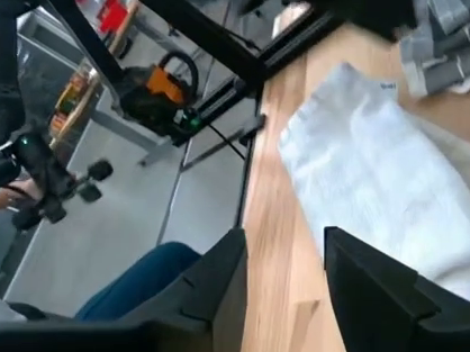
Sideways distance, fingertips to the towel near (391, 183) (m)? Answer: 0.093 metres to the right
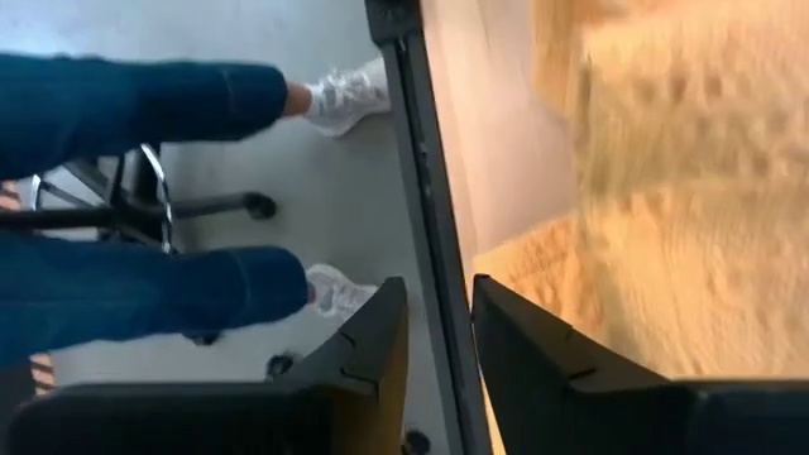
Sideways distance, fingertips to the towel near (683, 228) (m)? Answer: 0.050 metres to the right
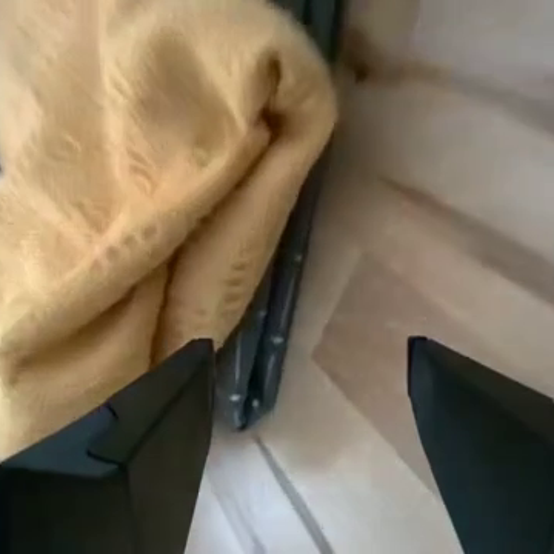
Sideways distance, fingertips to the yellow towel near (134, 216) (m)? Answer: 0.054 metres to the left
